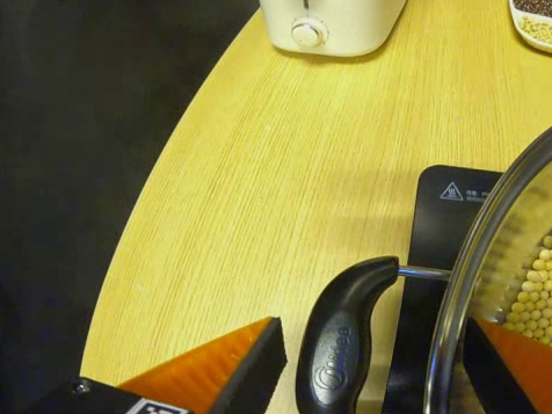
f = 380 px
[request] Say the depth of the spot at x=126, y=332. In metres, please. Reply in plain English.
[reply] The spot at x=126, y=332 is at a depth of 0.263m.
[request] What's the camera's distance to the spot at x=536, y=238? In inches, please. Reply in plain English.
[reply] The range from the camera to the spot at x=536, y=238 is 6.4in.
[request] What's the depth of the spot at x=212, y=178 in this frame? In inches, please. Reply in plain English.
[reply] The spot at x=212, y=178 appears at a camera distance of 12.2in.
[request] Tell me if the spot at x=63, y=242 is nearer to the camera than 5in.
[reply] Nope.
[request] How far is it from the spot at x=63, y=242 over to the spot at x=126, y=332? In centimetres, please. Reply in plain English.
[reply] The spot at x=63, y=242 and the spot at x=126, y=332 are 11.1cm apart.
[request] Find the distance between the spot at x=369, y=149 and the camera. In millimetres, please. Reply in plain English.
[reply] The spot at x=369, y=149 sits 286mm from the camera.
